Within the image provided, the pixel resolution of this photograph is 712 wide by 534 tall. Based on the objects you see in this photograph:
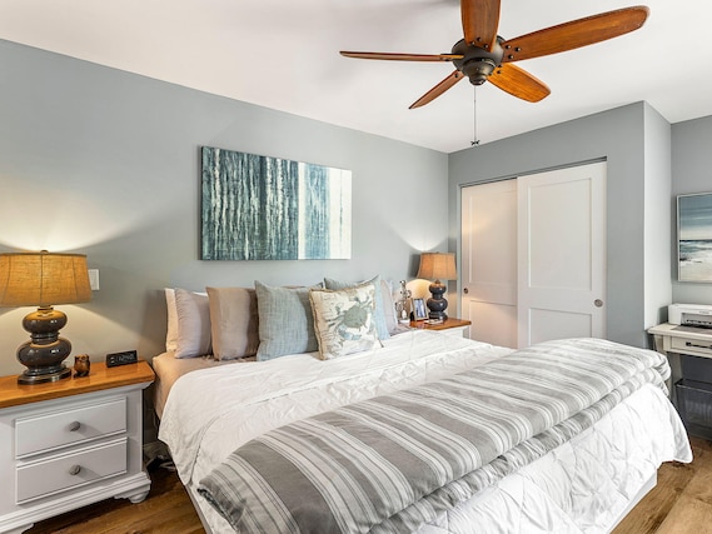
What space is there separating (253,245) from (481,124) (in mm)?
2145

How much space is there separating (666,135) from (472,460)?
11.2 feet

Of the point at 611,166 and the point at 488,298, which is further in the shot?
the point at 488,298

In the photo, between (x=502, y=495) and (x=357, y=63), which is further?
(x=357, y=63)

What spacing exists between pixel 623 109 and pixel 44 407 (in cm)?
401

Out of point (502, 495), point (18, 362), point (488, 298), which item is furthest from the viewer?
point (488, 298)

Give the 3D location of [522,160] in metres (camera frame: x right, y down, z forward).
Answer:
(1.54, -0.98, 3.36)

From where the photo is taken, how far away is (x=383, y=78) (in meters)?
2.34

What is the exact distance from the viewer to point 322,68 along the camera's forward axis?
7.37 ft

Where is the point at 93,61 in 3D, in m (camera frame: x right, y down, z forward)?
(-1.53, -1.20, 2.23)

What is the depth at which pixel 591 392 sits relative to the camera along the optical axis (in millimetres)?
1357

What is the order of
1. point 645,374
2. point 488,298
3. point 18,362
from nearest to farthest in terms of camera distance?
point 645,374 < point 18,362 < point 488,298

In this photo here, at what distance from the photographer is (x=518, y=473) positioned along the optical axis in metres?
1.06

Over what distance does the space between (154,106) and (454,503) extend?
2.67 meters

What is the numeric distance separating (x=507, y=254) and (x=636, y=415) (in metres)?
2.21

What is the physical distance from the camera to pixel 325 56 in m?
2.12

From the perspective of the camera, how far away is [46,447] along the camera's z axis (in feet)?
5.84

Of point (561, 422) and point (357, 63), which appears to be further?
point (357, 63)

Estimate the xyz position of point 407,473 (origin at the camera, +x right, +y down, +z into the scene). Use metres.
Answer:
(0.12, 0.47, 0.84)

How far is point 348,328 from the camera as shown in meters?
2.19

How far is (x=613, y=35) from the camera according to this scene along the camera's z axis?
4.57 feet

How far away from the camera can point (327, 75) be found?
7.64 ft

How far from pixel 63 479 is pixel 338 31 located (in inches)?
101
